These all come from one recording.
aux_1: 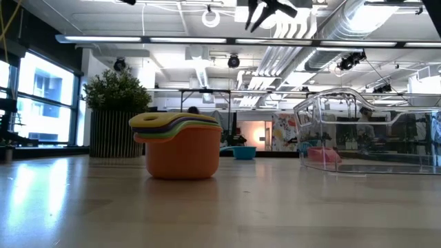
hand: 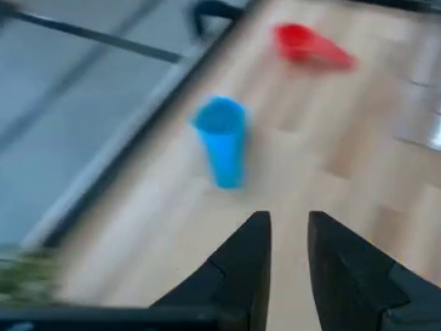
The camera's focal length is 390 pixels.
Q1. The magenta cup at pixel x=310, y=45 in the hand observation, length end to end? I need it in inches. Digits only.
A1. 5.2

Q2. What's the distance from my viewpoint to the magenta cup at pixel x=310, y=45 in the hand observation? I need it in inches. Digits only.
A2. 23.9

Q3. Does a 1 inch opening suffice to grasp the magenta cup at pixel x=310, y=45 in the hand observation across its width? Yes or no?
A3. no

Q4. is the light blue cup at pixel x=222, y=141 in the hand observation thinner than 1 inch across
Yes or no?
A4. no

